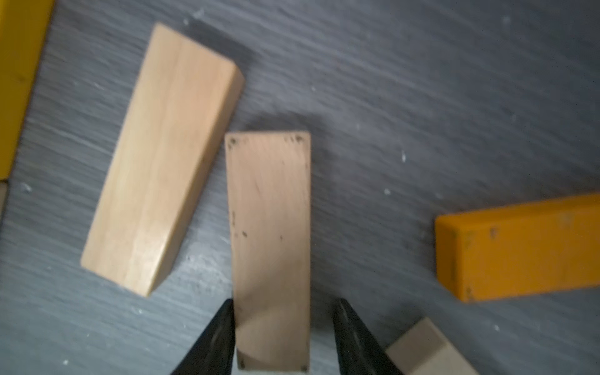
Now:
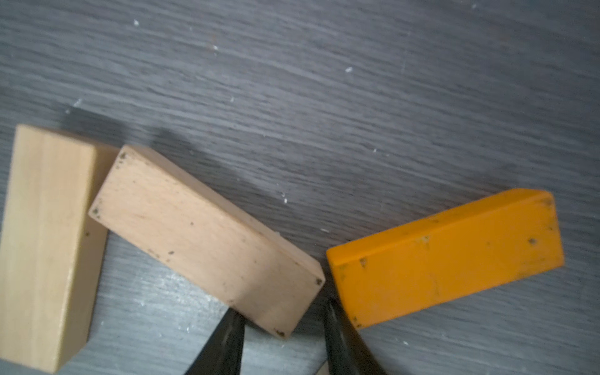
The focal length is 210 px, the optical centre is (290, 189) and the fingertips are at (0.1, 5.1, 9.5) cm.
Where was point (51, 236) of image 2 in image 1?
[170, 154]
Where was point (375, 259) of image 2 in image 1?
[506, 231]
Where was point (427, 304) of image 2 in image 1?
[549, 288]
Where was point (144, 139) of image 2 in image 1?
[264, 66]
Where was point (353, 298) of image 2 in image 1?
[472, 268]
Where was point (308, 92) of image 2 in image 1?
[455, 38]
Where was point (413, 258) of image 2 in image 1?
[550, 236]
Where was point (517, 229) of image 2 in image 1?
out of view
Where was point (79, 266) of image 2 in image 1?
[190, 192]
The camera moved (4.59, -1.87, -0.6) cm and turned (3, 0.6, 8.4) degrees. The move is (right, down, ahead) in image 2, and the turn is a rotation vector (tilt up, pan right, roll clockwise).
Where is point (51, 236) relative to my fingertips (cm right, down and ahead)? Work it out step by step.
In image 1: (170, 154)
Lens distortion: small
With the camera's turn undone = (170, 154) rotated by (-3, -0.6, -8.4) degrees = (165, 183)
Parallax in x = 165 - 51 = 114 px
Pixels from centre = 165 - 290 = -125 px
Depth = (focal length * move right - pixels from centre * move ahead) / parallax = (210 * 4.59 - (-125) * (-0.6)) / 114 = (963.9 - 75) / 114 = 888.9 / 114 = 7.8 cm
Right of the camera = (x - centre x) * depth / focal length = (51 - 290) * 7.8 / 210 = -8.9 cm
Down from the camera = (y - centre y) * depth / focal length = (236 - 189) * 7.8 / 210 = 1.7 cm
Offset = (right, down, depth) - fingertips = (-8.9, 1.7, 7.8) - (0.1, 5.1, 9.5) = (-9.0, -3.4, -1.7) cm
Is that point where the fingertips would close? no
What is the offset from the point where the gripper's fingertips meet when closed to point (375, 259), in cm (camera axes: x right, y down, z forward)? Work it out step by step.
In image 1: (506, 231)
Lens distortion: small
With the camera's turn undone = (506, 231) rotated by (-3, -0.6, -8.4) degrees = (508, 210)
Parallax in x = 508 - 375 = 133 px
Pixels from centre = 508 - 290 = 218 px
Depth = (focal length * move right - pixels from centre * move ahead) / parallax = (210 * 4.59 - 218 * (-0.6)) / 133 = (963.9 - (-130.8)) / 133 = 1094.7 / 133 = 8.2 cm
Right of the camera ~ 3.4 cm
Down from the camera ~ 2.6 cm
Offset = (right, down, depth) - fingertips = (3.4, 2.6, 8.2) - (0.1, 5.1, 9.5) = (3.3, -2.5, -1.3) cm
Is that point where the fingertips would close? no
